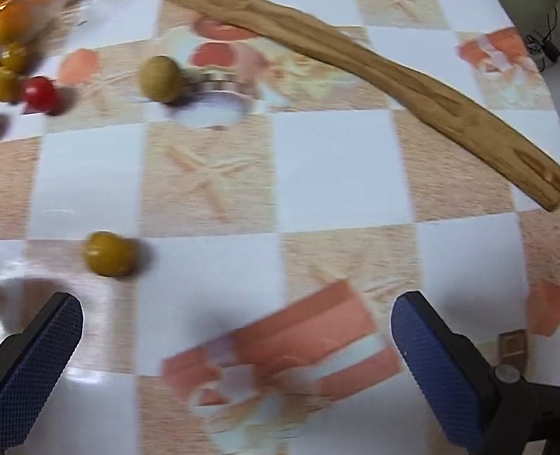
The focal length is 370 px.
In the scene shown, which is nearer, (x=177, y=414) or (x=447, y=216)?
(x=177, y=414)

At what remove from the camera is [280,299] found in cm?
16.1

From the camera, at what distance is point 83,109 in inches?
7.23

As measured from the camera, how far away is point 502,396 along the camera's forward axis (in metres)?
0.06

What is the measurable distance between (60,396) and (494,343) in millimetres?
213

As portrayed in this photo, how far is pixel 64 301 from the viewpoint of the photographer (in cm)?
9.5

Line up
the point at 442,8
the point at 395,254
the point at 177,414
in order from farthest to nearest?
the point at 442,8 > the point at 395,254 > the point at 177,414

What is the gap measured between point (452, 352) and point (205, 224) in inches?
4.79

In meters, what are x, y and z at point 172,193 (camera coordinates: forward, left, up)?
(0.172, 0.052, 0.016)

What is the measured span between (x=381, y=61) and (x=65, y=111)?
0.19 m

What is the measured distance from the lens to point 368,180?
0.582 feet

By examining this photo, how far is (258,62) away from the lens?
194mm

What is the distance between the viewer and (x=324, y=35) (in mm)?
190

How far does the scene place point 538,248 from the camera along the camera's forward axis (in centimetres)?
16.9

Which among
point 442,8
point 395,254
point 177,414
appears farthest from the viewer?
point 442,8

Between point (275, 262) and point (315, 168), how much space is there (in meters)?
0.05

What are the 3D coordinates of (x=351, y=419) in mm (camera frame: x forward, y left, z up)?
(147, -34, -86)

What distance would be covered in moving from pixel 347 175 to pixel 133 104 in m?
0.12

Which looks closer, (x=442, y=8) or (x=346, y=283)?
(x=346, y=283)

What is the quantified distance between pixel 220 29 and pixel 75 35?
105mm

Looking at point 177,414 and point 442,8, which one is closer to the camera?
point 177,414

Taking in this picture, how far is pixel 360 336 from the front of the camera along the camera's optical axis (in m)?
0.16

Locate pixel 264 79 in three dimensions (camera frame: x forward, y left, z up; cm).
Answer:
(19.1, 0.7, 8.1)
